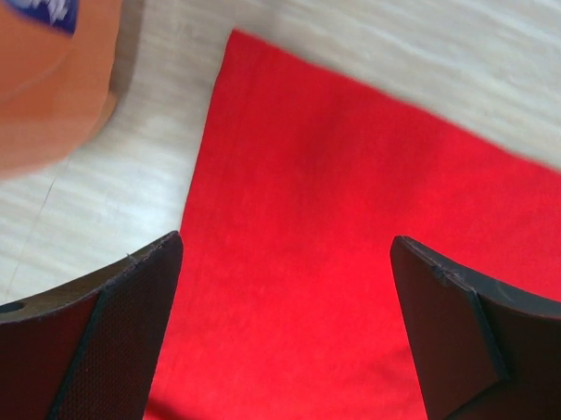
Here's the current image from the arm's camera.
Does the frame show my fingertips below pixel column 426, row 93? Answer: yes
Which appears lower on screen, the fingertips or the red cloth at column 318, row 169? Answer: the fingertips
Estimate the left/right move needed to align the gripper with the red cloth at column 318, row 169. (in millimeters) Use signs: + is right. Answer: 17
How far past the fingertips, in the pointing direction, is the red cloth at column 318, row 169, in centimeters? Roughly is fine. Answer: 8
